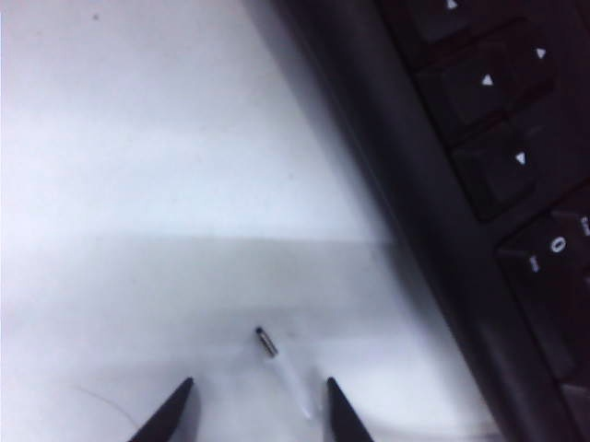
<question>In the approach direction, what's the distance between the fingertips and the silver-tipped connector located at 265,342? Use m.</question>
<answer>0.014 metres</answer>
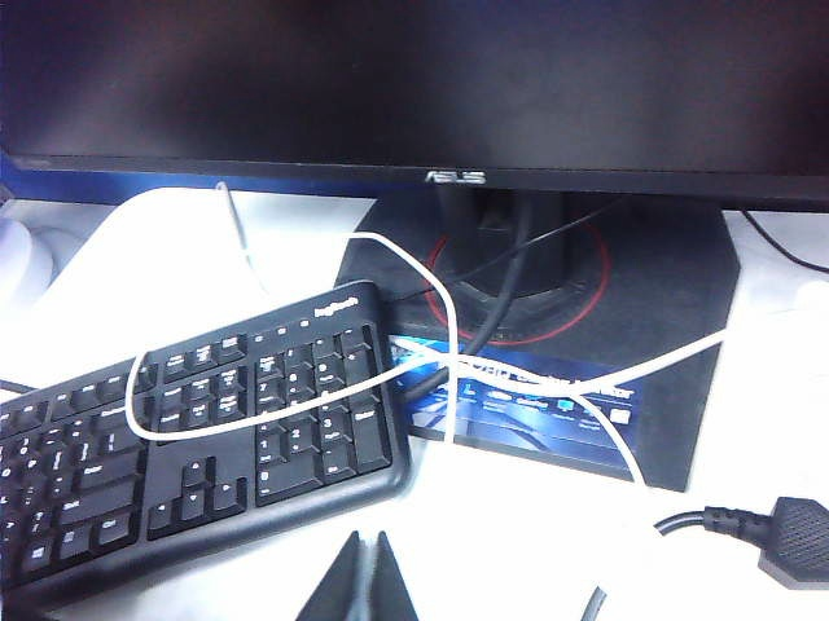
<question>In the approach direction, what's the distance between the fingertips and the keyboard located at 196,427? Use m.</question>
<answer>0.194 metres</answer>
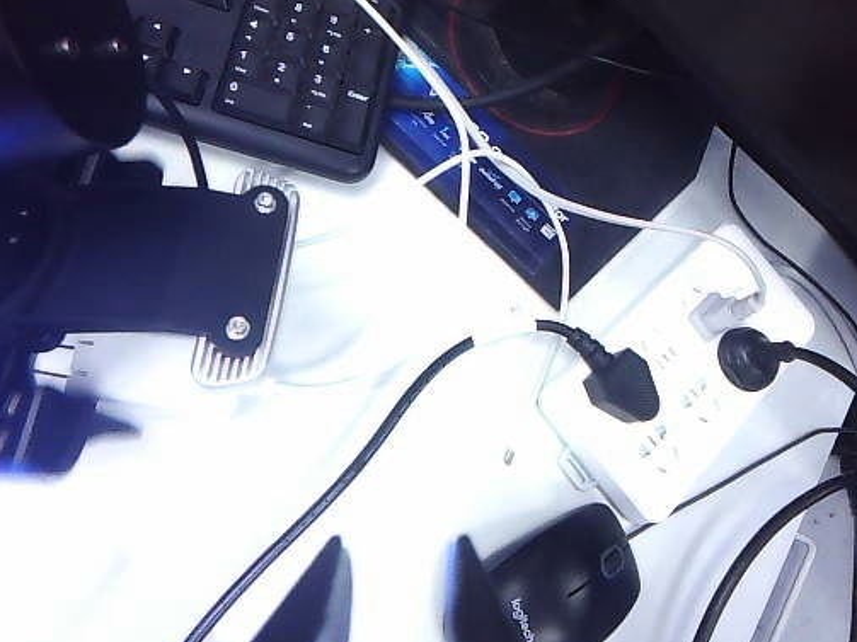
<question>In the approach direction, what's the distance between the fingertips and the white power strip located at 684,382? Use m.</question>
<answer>0.272 metres</answer>
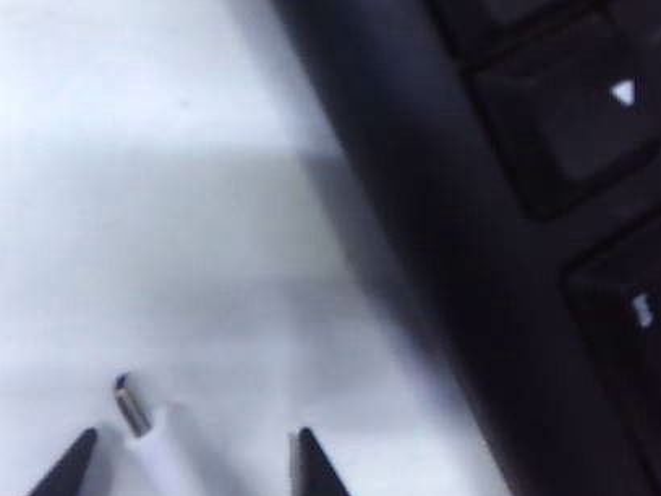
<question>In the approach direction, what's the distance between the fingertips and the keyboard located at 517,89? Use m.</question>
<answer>0.014 metres</answer>
